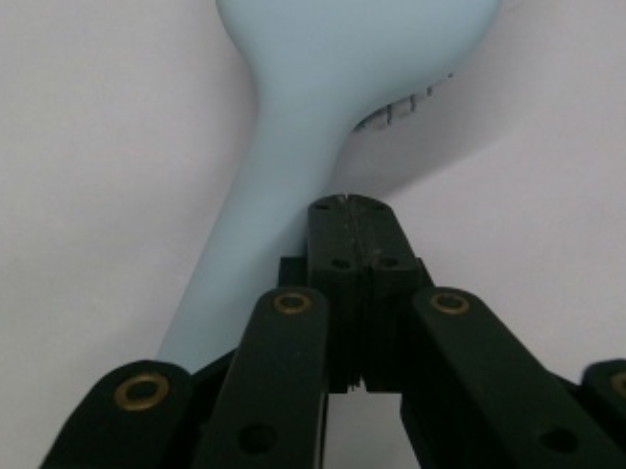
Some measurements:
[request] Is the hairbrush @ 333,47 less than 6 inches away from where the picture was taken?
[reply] yes
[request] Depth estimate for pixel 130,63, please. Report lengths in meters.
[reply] 0.142 meters
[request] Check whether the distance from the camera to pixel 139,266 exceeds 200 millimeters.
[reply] no
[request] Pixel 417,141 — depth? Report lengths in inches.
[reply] 5.2 inches
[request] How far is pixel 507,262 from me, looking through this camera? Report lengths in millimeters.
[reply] 124 millimeters
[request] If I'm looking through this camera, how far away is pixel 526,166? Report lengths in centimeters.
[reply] 13.1 centimeters
